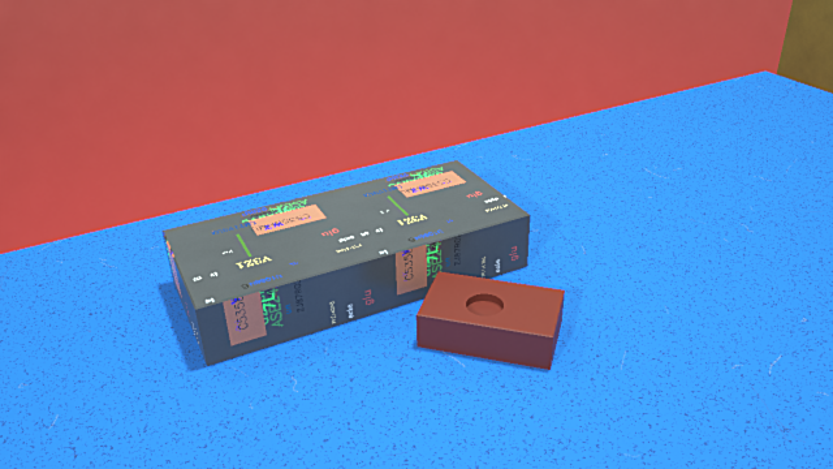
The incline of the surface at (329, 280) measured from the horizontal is 90°.
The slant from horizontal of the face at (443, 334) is 90°.
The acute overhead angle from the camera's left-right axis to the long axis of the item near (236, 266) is 27°.
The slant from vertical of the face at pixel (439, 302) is 90°.
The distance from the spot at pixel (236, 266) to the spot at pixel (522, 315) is 14 cm.
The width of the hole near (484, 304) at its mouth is 2 cm.
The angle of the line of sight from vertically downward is 60°.
